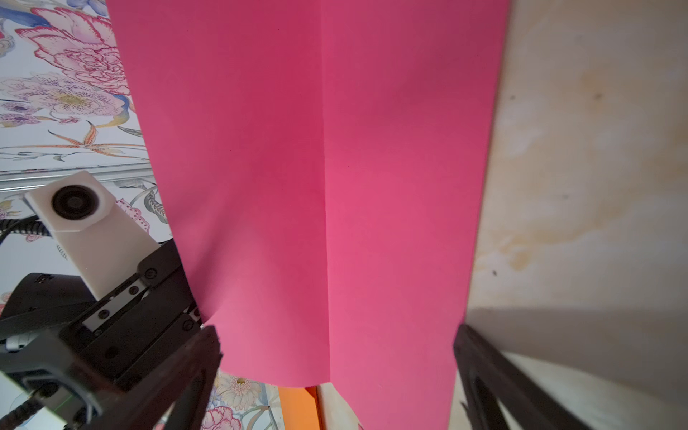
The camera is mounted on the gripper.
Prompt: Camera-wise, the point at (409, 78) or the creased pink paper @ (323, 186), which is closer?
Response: I'd say the point at (409, 78).

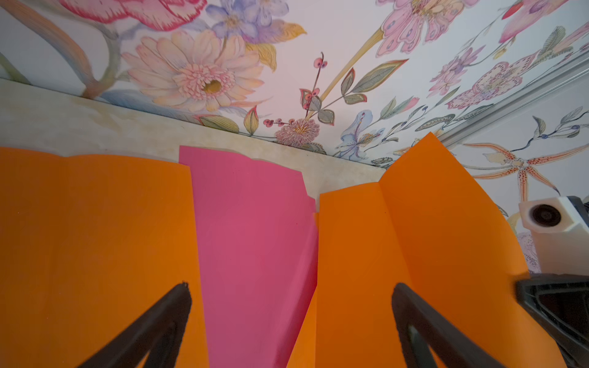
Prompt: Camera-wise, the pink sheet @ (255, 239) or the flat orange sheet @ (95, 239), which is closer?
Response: I'd say the flat orange sheet.

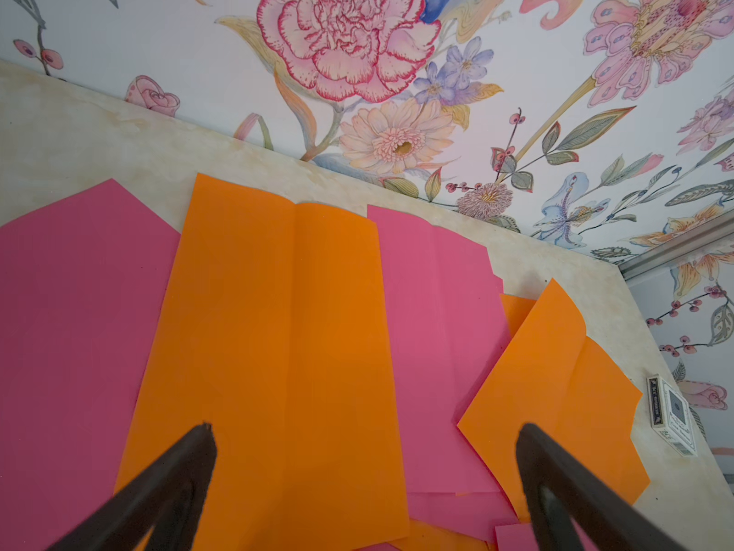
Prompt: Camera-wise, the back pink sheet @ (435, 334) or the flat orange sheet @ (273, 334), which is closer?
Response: I'd say the flat orange sheet.

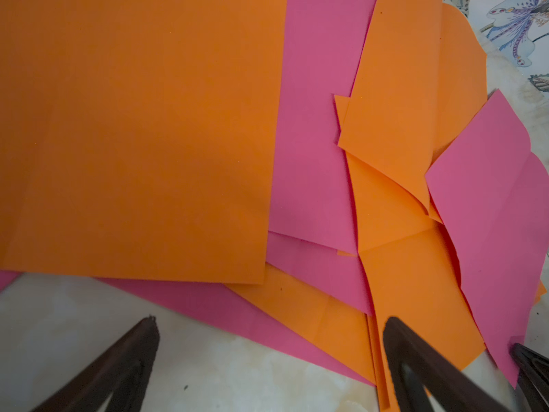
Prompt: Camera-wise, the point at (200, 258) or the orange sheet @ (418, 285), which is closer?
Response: I'd say the point at (200, 258).

